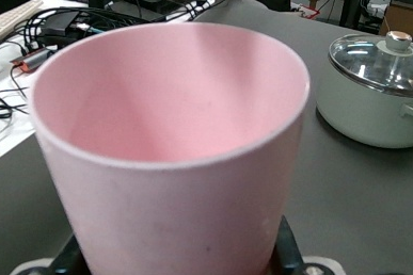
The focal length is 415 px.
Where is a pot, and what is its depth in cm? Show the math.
Pixel: (384, 93)
Endpoints: (362, 143), (405, 33)
Size in the image = √((405 − 362)² + (143 − 33)²) = 118 px
Actual size ≈ 22.0 cm
Distance from the camera = focal length × actual size ÷ size in the image = 415 × 22.0 ÷ 118 = 77.4 cm
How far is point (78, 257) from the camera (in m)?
0.13
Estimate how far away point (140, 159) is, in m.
0.15
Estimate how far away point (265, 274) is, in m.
0.13
